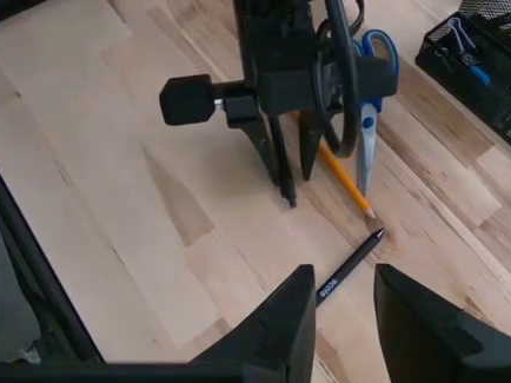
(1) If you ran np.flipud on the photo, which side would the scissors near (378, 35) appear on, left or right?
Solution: Right.
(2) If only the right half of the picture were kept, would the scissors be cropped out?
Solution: No.
